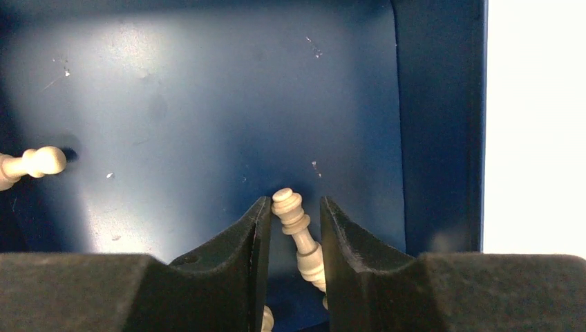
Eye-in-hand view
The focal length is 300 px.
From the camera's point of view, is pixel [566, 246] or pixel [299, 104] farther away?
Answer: Pixel [566, 246]
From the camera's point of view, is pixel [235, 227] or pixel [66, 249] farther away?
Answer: Pixel [66, 249]
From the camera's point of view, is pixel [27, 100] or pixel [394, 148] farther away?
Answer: Pixel [394, 148]
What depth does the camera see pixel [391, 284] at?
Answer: 1.7 inches
